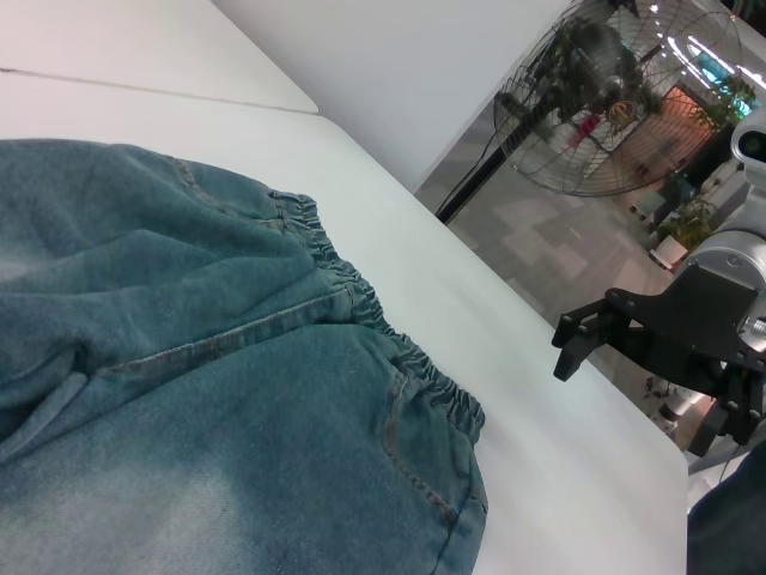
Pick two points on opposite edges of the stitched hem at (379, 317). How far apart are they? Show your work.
Actual span ≈ 23.9 cm
Opposite edges: (278, 192), (478, 438)
Apparent span = √((478 − 278)² + (438 − 192)²) = 317 px
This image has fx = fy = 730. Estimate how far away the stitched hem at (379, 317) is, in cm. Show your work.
Distance from the camera = focal length × actual span ÷ apparent span = 730 × 23.9 ÷ 317 = 55.0 cm
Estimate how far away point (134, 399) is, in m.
0.31
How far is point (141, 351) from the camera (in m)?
0.33
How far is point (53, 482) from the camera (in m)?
0.26
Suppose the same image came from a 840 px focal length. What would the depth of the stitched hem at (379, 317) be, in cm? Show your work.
Distance from the camera = focal length × actual span ÷ apparent span = 840 × 23.9 ÷ 317 = 63.3 cm
